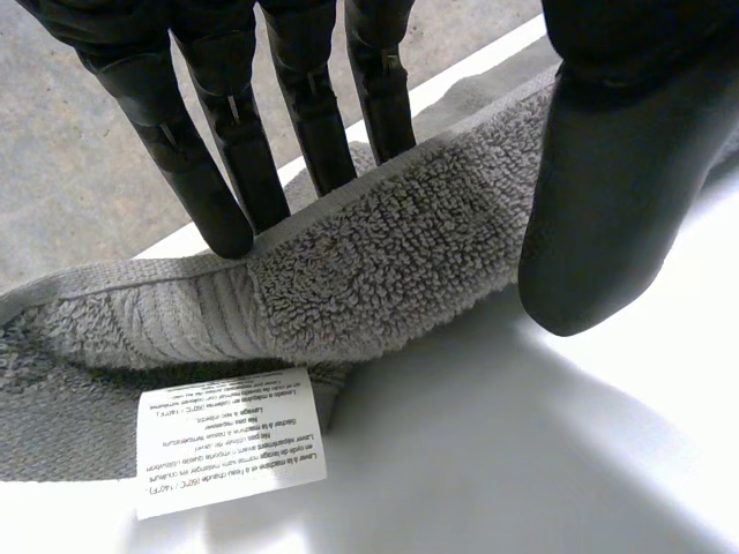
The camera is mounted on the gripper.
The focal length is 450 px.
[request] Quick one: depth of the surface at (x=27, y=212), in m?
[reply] 0.571 meters.
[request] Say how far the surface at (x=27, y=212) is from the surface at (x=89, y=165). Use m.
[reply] 0.097 meters.
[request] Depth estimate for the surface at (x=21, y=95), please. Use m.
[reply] 0.535 meters.
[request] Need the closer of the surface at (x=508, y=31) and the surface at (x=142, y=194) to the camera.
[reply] The surface at (x=142, y=194).
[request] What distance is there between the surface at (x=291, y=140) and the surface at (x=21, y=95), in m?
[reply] 0.327 meters.
